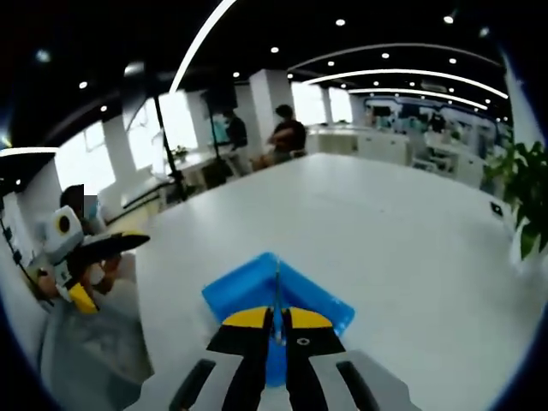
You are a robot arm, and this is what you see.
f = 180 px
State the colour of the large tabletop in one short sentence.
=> The tabletop is white.
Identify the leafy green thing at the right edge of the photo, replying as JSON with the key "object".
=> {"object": "plant"}
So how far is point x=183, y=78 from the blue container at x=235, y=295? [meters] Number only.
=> 4.24
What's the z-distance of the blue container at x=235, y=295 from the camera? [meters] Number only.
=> 0.26
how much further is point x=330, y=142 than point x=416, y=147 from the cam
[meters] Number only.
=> 1.54
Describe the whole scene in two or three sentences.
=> A gripper with black and yellow fingers reaches over a blue object on a large pale table. Around it is an open office with desks, bright windows and a few people in the background. The ceiling is dark, with curved strip lights and small spotlights.
